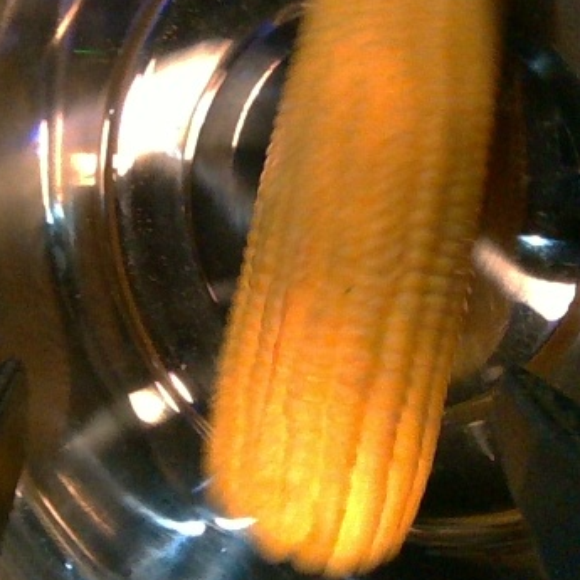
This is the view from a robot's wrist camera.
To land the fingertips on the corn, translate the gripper 26 millimeters to the right, 2 millimeters up and 44 millimeters forward.
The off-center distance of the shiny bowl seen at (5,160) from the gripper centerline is 74 millimeters to the left.
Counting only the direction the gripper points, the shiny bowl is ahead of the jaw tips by 126 millimeters.
